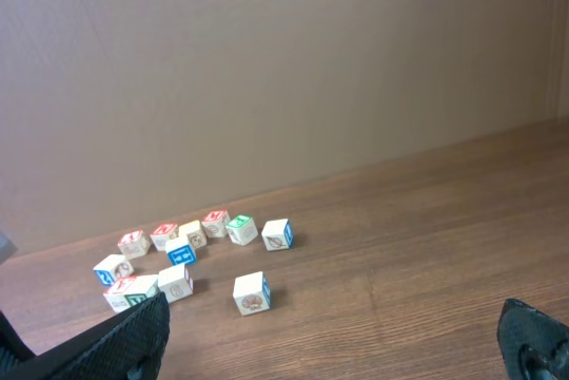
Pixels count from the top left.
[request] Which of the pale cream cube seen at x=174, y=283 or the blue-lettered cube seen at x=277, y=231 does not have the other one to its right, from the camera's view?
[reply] The blue-lettered cube.
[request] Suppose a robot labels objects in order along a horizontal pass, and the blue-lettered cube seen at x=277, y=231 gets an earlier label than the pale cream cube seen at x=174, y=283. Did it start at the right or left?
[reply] Right.
